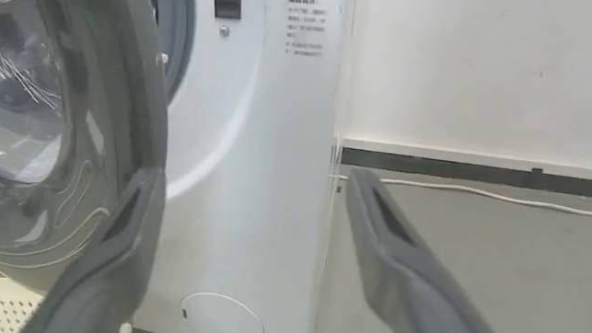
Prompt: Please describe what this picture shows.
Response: The picture shows a white front-loading washing machine with its round door open, standing beside a pale wall and a grey floor with a white cable, as viewed between the two grey fingers of a gripper.

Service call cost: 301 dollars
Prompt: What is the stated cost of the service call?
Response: The stated cost of the service call is 301 dollars.

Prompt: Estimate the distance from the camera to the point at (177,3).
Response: 368mm

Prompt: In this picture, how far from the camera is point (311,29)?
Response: 344mm

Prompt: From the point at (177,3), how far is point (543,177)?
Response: 852mm

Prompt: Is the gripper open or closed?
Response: The gripper is open.

